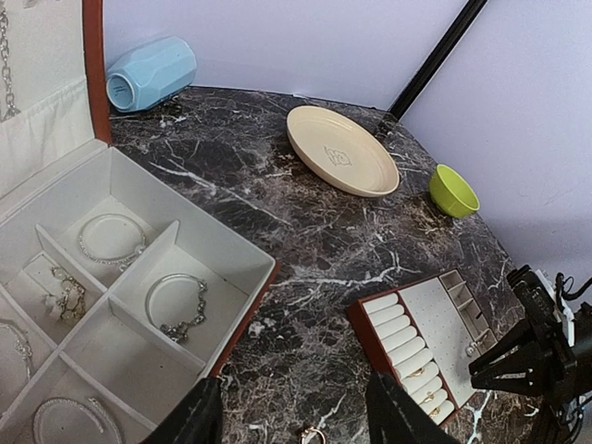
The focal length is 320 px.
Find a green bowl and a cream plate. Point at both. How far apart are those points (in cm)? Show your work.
Green bowl: pixel (453, 205), depth ≈ 50.6 cm
Cream plate: pixel (344, 154), depth ≈ 49.5 cm
Difference across the image ≈ 21.5 cm
Depth difference = 50.6 − 49.5 = 1.1 cm
Straight-line distance = √(difference across the image² + depth difference²) = √(21.5² + 1.1²) = 21.5 cm
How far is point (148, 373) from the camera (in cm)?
19.0
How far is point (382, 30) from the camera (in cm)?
57.1
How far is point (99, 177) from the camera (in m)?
0.235
